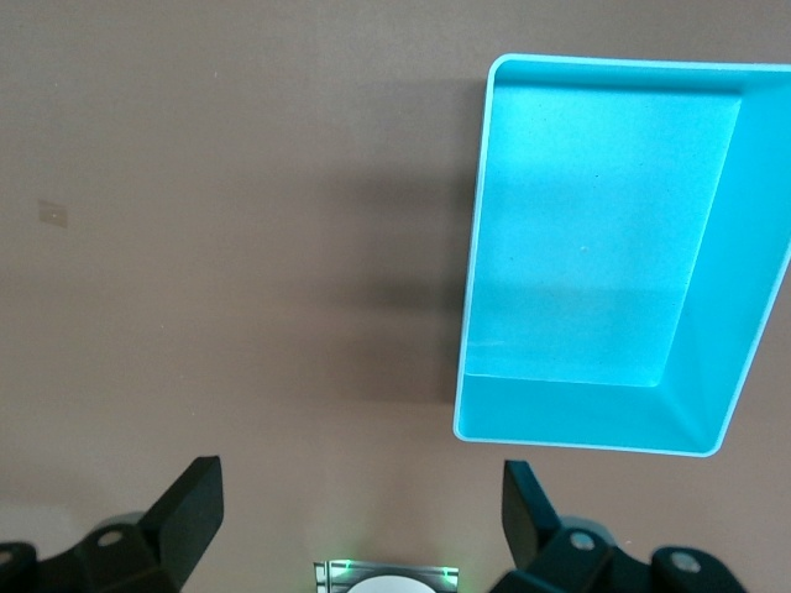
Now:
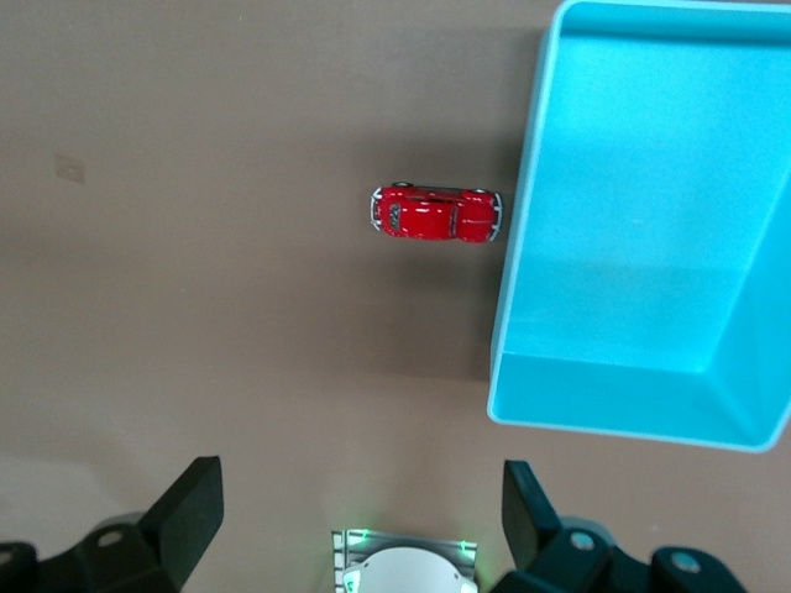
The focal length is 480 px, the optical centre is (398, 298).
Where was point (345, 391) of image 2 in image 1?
[321, 418]
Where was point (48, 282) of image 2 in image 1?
[30, 322]
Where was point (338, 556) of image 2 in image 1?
[321, 589]
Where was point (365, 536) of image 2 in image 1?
[347, 567]
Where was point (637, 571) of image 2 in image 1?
on the gripper
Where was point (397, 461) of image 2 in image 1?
[374, 487]
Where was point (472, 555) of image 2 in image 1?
[455, 580]
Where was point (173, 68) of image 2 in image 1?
[153, 120]
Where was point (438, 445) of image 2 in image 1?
[413, 469]
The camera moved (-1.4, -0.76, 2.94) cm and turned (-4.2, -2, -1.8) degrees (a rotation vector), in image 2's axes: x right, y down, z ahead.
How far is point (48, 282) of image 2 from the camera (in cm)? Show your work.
Same point in image 1: (30, 322)
Lens distortion: small
Without the rotation = (30, 322) rotated by (4.2, 2, 1.8) degrees = (56, 276)
Disparity in x = 56 − 48 = 8 px, too small to triangulate
Estimated depth ≈ 52.2 cm
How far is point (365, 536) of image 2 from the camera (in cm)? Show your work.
Same point in image 1: (347, 567)
Lens distortion: small
Without the rotation = (347, 567) rotated by (4.2, 2, 1.8) degrees = (358, 520)
Disparity in y = 520 − 536 = -16 px
Pixels from centre = 520 − 298 = 222 px
Depth = (focal length × move down − pixels from centre × move ahead) / disparity = (480 × (-0.76) − 222 × 2.94) / (-16) = (-364.8 − 652.68) / (-16) = -1017.48 / (-16) = 63.6 cm
